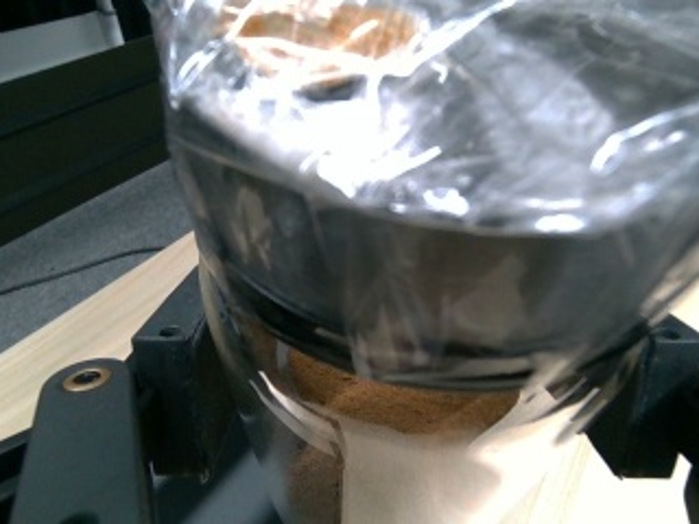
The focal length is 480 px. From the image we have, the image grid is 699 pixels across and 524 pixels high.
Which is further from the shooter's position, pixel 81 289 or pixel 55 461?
pixel 81 289

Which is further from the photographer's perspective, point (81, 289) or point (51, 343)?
point (81, 289)

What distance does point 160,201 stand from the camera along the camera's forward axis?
1615mm

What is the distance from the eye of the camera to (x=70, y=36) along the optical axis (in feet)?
5.736

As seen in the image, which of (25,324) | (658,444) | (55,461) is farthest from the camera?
(25,324)

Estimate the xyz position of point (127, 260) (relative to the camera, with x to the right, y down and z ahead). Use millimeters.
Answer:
(-651, -3, 1394)

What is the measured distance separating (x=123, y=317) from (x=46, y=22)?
1.778m

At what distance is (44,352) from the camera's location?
38.5cm

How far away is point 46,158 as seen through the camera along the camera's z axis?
5.206 ft

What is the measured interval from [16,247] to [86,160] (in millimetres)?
422

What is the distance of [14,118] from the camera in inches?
59.37

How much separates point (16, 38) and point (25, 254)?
31.84 inches

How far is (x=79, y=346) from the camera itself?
0.391m

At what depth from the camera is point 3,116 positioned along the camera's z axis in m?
1.490

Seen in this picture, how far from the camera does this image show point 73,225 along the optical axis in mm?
1500

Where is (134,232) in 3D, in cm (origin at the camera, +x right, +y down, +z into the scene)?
(-67.6, -9.3, 149.1)

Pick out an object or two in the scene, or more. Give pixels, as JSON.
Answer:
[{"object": "jar", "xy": [413, 328]}]

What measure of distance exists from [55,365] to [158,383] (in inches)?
14.64
